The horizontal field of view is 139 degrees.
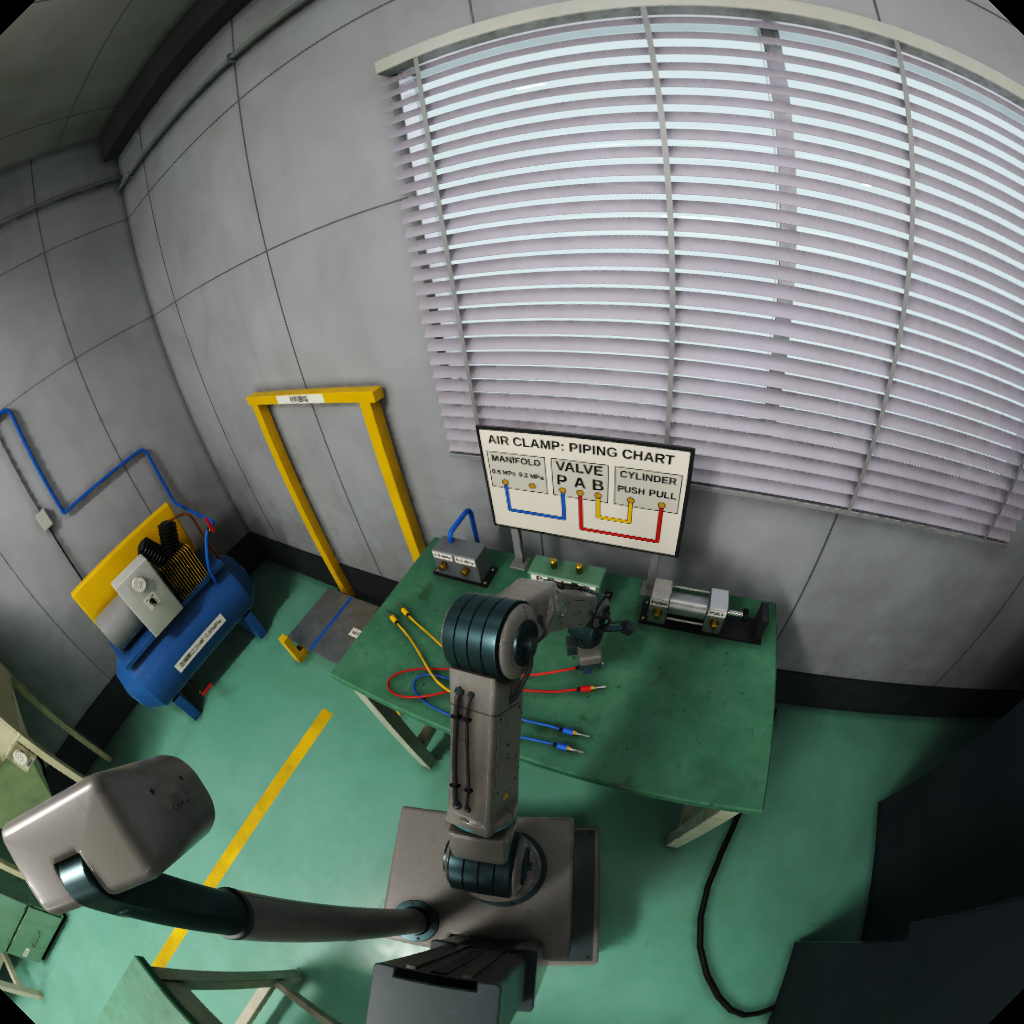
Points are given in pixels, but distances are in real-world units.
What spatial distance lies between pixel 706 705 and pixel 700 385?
2.410 feet

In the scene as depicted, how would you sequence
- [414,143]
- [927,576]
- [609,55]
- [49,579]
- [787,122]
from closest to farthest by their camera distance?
[787,122]
[609,55]
[414,143]
[927,576]
[49,579]

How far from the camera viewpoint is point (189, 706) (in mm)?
1640

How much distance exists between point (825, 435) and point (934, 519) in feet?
1.482

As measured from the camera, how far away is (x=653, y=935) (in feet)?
2.811

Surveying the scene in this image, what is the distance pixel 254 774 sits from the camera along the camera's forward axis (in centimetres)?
146.0

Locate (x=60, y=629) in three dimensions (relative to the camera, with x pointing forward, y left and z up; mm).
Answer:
(1280, 2471, -643)

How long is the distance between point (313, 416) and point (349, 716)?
1.360 meters

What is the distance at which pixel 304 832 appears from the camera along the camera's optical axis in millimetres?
1257

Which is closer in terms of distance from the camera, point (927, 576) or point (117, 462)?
point (927, 576)

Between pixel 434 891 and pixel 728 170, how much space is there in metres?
1.475

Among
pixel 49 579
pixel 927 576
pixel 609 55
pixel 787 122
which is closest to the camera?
pixel 787 122

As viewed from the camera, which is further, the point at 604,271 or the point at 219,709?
the point at 219,709

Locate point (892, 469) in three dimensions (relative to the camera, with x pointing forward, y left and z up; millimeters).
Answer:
(731, -931, 104)

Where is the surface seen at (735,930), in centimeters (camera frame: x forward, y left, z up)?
(78.8, -77.6, -145.4)

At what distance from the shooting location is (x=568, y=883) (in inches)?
21.51

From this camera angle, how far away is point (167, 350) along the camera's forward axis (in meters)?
1.731

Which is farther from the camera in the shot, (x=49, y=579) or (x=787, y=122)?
(x=49, y=579)

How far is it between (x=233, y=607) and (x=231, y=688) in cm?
47.6

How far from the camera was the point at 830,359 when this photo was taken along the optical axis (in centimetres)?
67.8

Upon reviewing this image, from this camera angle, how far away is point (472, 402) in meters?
1.130

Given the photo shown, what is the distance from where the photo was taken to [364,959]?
83.3 cm

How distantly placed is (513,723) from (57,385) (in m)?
2.569
